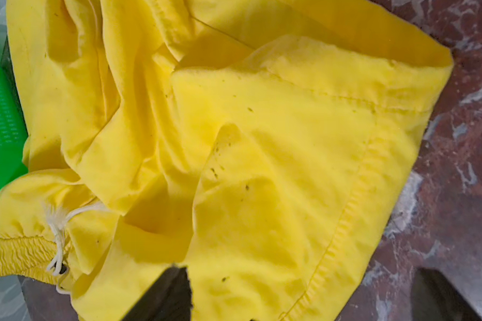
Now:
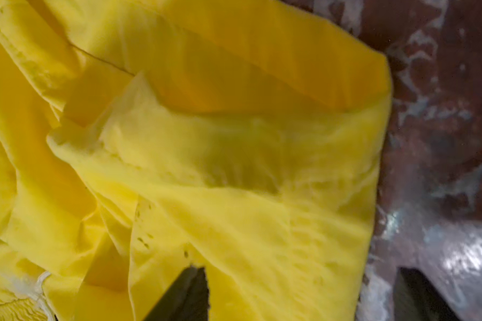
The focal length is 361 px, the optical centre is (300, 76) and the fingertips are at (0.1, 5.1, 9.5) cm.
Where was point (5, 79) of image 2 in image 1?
[130, 31]
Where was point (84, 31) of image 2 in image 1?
[212, 7]
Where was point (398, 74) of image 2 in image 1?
[452, 23]
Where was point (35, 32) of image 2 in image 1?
[175, 0]
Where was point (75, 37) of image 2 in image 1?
[198, 11]
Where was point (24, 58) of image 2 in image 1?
[163, 16]
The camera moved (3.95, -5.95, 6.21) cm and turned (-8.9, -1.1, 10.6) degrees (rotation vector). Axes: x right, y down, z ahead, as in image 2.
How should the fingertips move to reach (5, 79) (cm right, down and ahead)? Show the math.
Same point in image 1: (130, 31)
Lens distortion: small
With the camera's turn undone = (130, 31) rotated by (8.9, 1.1, -10.6) degrees = (124, 6)
Shift in x = 124 - 5 = 119 px
Pixels from centre = 124 - 300 = -176 px
Depth = (focal length * move right - pixels from centre * move ahead) / shift = (361 * 3.95 - (-176) * 6.21) / 119 = (1425.95 - (-1092.96)) / 119 = 2518.91 / 119 = 21.2 cm
Right of the camera = (x - centre x) * depth / focal length = (5 - 300) * 21.2 / 361 = -17.3 cm
Down from the camera = (y - centre y) * depth / focal length = (79 - 76) * 21.2 / 361 = 0.2 cm
From the fingertips = (right, down, depth) - fingertips = (-17.3, 0.2, 21.2) - (0.1, 5.1, 9.5) = (-17.4, -4.9, 11.7) cm
Would the fingertips close on that exact spot? no
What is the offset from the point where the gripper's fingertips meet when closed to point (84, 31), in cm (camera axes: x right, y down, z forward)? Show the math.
Same point in image 1: (212, 7)
Lens distortion: small
With the camera's turn undone = (212, 7) rotated by (8.9, 1.1, -10.6) degrees = (199, -35)
Shift in x = 199 - 84 = 115 px
Pixels from centre = 199 - 300 = -101 px
Depth = (focal length * move right - pixels from centre * move ahead) / shift = (361 * 3.95 - (-101) * 6.21) / 115 = (1425.95 - (-627.21)) / 115 = 2053.16 / 115 = 17.9 cm
Right of the camera ≈ -10.8 cm
Down from the camera ≈ -2.1 cm
From the fingertips = (right, down, depth) - fingertips = (-10.8, -2.1, 17.9) - (0.1, 5.1, 9.5) = (-10.9, -7.2, 8.4) cm
Would the fingertips close on that exact spot? no
